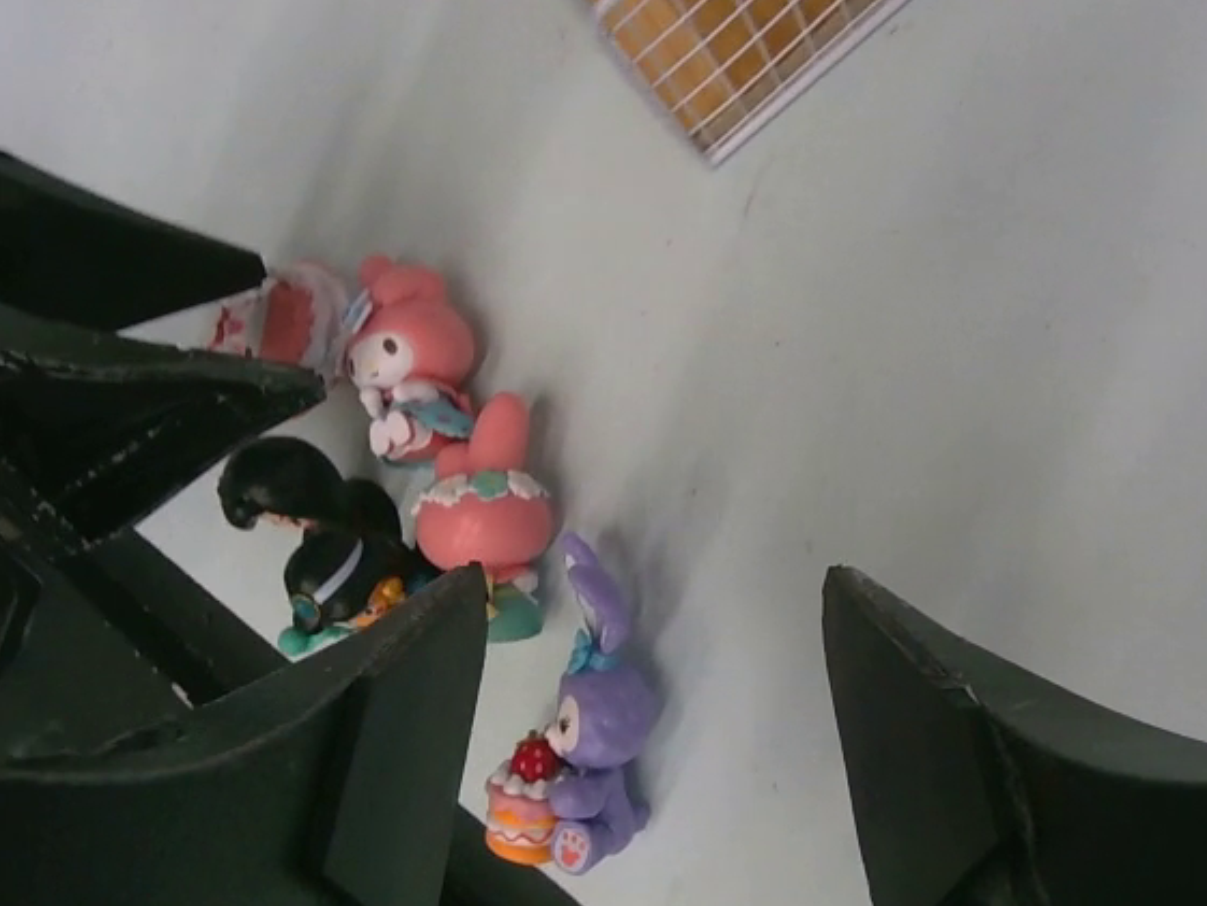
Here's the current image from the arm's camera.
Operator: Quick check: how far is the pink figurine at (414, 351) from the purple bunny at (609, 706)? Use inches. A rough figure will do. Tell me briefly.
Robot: I get 5 in.
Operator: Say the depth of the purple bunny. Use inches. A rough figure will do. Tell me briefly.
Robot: I'd estimate 9 in.
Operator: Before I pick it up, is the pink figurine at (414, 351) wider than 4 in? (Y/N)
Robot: N.
